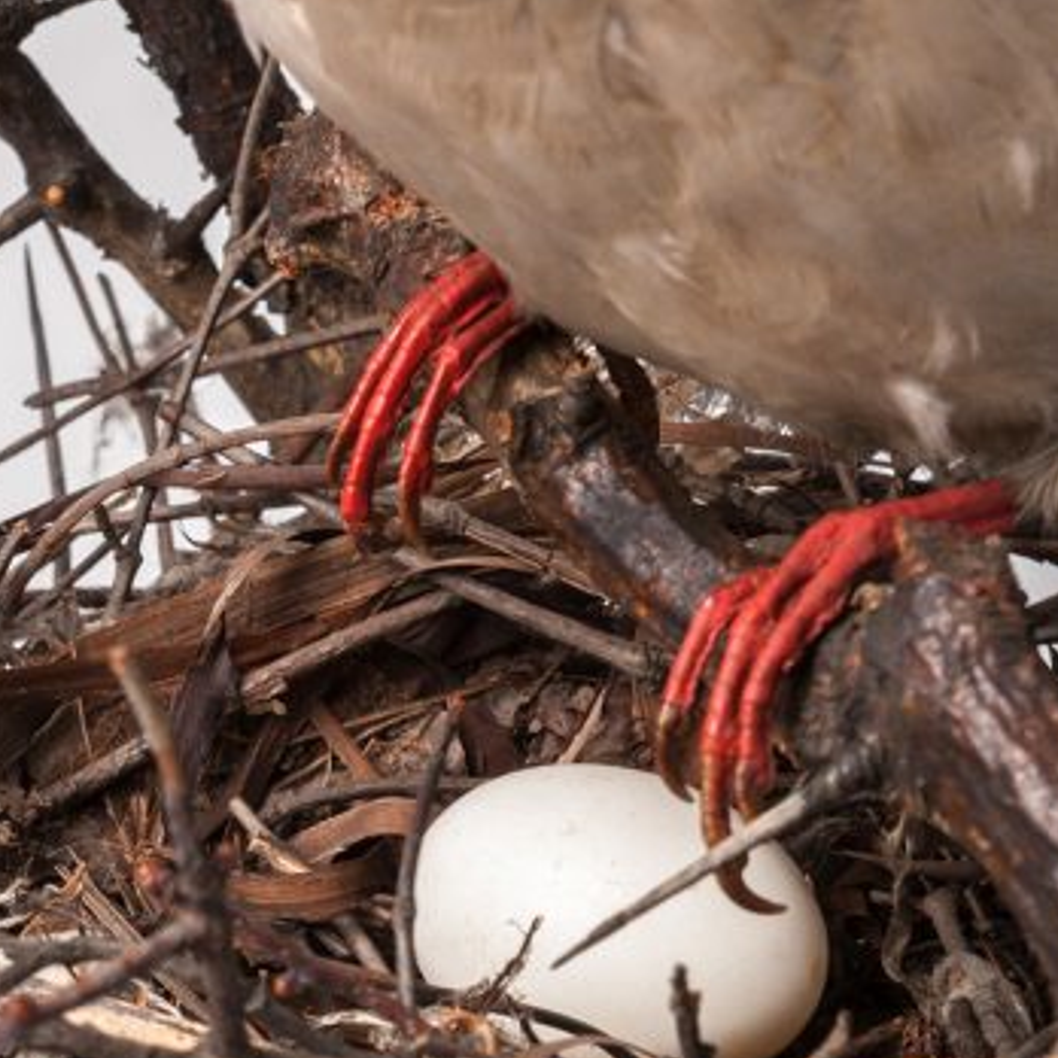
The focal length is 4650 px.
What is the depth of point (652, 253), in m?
0.40
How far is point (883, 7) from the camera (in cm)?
37.0
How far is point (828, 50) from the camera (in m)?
0.37
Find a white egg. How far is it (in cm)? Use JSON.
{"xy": [591, 874], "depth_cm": 40.7}
